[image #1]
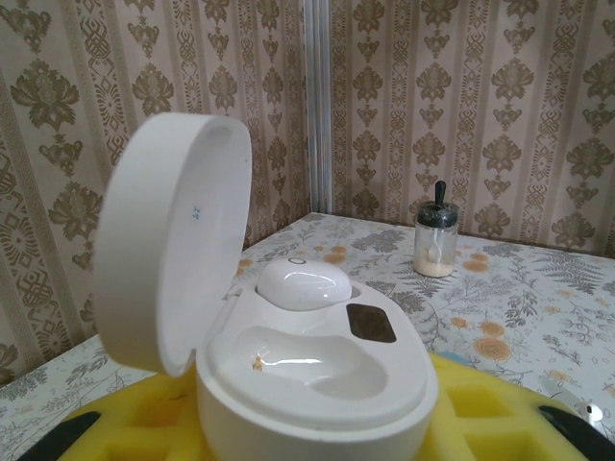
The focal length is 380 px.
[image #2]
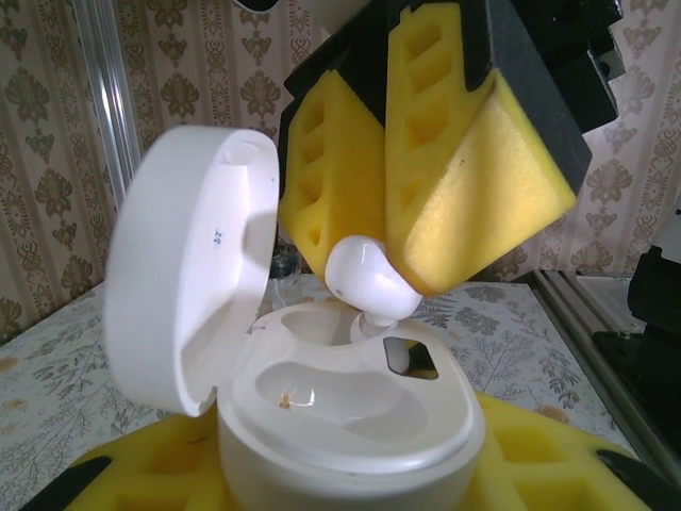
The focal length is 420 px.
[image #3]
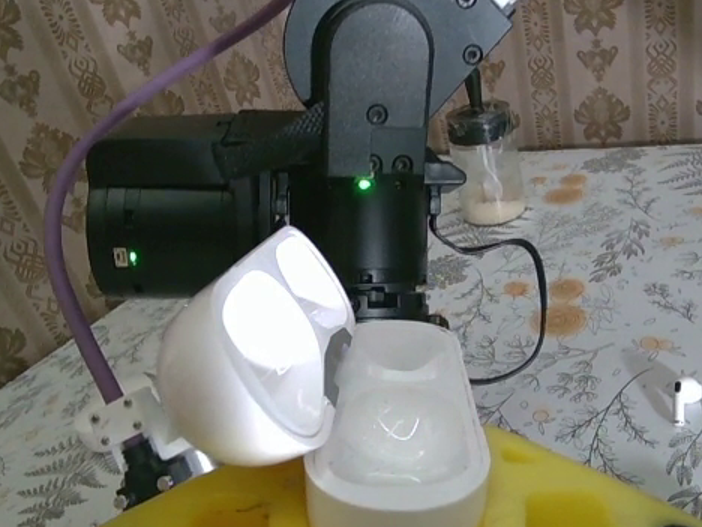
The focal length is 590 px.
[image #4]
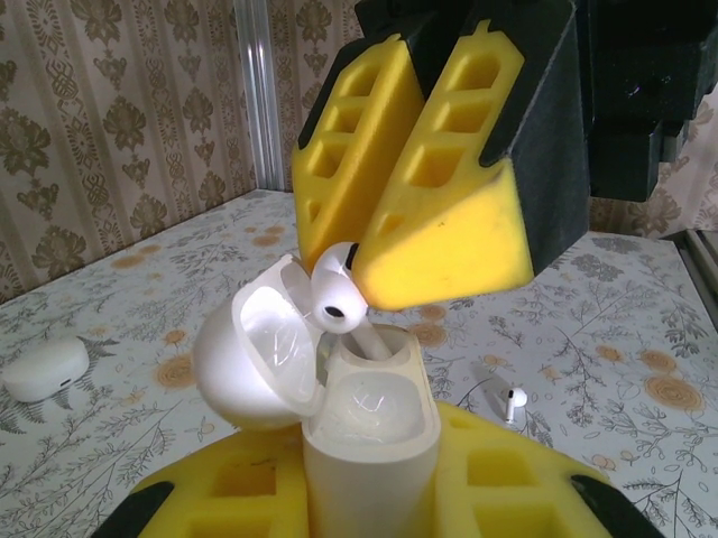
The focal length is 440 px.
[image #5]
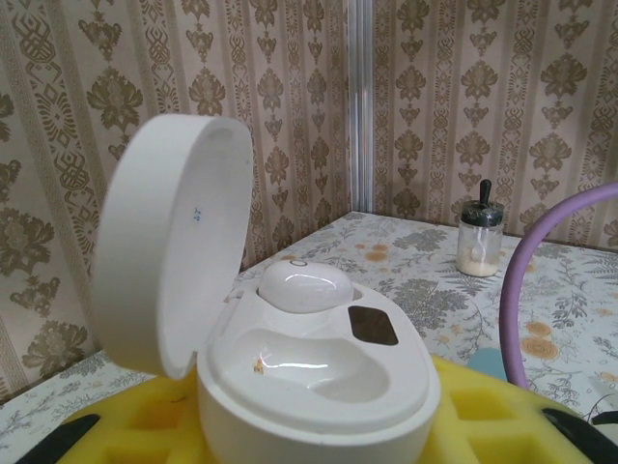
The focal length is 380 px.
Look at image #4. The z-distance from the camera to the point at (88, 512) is 25.9 centimeters.
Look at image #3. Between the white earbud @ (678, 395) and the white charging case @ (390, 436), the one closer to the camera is the white charging case.
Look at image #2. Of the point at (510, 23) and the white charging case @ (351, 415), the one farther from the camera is the point at (510, 23).
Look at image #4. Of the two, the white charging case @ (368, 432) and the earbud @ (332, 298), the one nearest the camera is the white charging case.
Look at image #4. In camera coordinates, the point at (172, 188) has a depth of 69.3 centimeters.
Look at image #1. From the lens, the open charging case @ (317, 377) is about 5.7 centimeters away.
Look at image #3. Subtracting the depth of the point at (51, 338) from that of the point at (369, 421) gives -52.7 centimeters.
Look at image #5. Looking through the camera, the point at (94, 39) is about 42.3 centimeters away.
